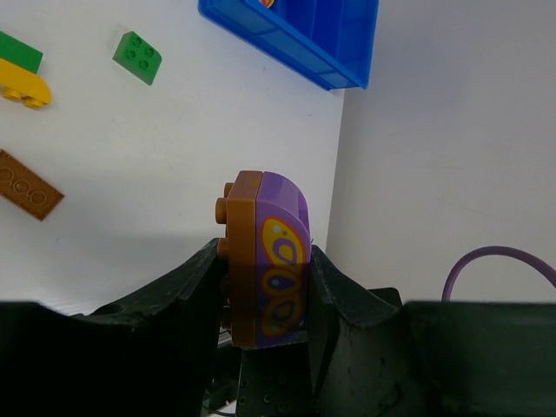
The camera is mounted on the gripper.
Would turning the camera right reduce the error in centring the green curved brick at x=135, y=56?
No
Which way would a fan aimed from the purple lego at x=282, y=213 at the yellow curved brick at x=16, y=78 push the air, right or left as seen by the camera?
Left
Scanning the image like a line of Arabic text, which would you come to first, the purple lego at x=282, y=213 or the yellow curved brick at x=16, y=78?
The purple lego
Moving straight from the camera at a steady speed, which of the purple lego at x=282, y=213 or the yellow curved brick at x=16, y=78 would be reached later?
The yellow curved brick
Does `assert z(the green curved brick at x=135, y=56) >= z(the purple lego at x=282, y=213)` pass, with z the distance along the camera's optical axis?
Yes
